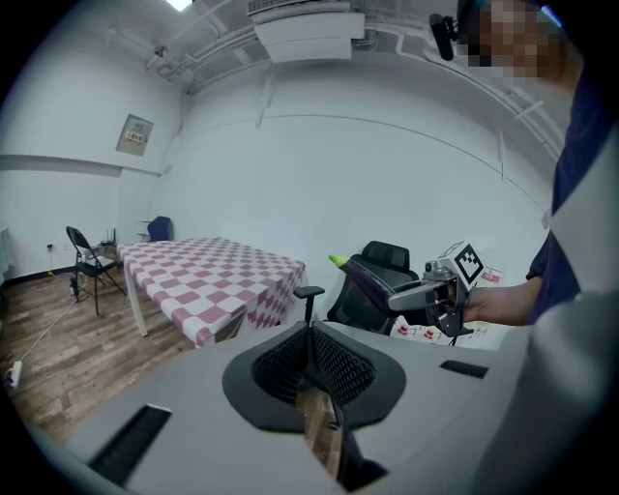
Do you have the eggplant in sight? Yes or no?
Yes.
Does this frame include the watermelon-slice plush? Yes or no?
No.
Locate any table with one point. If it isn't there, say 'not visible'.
(x=209, y=275)
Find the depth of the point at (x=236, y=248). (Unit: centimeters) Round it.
122 cm.
